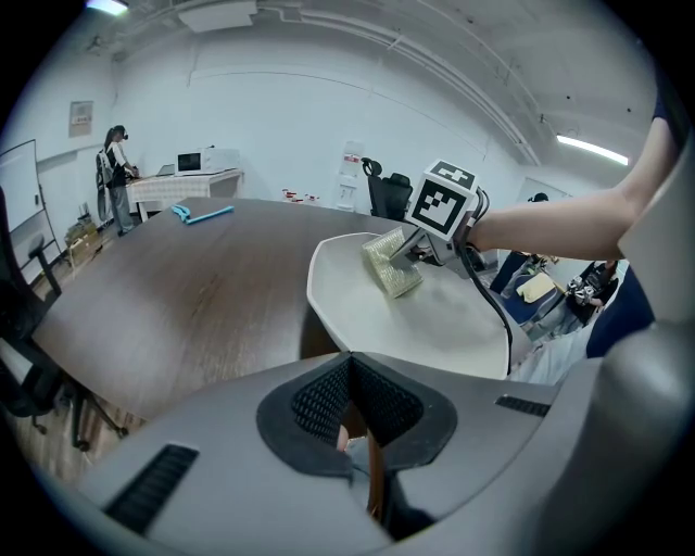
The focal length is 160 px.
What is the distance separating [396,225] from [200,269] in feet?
2.65

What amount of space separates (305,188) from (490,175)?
4.07m

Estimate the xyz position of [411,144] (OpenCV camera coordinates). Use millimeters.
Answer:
(1002, -2129, 2229)

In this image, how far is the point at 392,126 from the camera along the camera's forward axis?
202.9 centimetres

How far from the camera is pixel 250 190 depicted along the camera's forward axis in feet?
6.94

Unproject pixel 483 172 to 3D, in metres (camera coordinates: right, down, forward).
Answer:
(2.966, -2.253, 2.711)

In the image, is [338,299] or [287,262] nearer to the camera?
[338,299]

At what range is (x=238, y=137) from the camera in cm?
166.6

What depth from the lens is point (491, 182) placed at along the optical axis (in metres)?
2.88

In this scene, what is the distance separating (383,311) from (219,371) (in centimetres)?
26.2

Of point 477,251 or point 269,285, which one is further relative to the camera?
point 269,285

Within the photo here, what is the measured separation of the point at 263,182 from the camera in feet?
6.93

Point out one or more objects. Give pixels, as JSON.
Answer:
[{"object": "handle", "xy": [371, 470]}]

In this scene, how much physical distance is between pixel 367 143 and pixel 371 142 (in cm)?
7.4

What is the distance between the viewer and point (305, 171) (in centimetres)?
216.8

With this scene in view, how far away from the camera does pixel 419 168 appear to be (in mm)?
2471

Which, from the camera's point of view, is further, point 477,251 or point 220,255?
point 220,255

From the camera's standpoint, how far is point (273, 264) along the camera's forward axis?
1.094 feet
